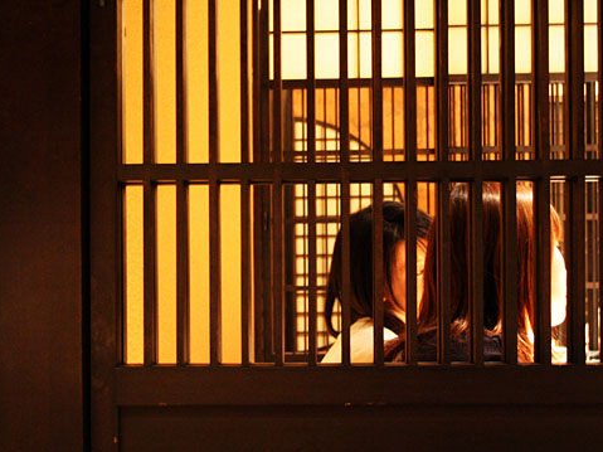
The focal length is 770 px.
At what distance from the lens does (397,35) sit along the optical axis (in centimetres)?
295

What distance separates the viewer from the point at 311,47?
0.76 metres

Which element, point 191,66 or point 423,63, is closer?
point 191,66

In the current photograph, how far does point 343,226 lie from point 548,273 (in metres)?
0.20

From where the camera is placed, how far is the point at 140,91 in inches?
71.2

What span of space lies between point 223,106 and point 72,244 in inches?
80.6

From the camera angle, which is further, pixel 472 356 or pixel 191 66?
pixel 191 66

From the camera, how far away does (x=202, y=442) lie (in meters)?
0.76

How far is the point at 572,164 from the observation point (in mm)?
753

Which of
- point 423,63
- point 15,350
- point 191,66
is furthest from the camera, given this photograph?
point 423,63

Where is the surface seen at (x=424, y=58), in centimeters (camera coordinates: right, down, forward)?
(46, -62, 289)

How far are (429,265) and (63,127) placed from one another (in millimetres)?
456

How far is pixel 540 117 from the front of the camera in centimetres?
77

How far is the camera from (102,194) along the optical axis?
0.75m

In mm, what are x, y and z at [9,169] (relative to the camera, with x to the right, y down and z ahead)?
(-279, -54, 728)

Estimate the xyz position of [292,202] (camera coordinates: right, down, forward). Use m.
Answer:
(-0.03, -0.09, 2.91)

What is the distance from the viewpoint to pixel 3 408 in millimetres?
736

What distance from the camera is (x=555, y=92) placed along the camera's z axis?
2.80 m

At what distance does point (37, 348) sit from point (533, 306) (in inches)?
20.8

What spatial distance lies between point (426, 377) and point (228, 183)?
270 millimetres

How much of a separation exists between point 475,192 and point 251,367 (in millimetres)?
277

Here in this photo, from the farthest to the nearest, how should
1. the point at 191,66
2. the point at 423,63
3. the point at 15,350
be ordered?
the point at 423,63, the point at 191,66, the point at 15,350

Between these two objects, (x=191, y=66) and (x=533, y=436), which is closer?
(x=533, y=436)
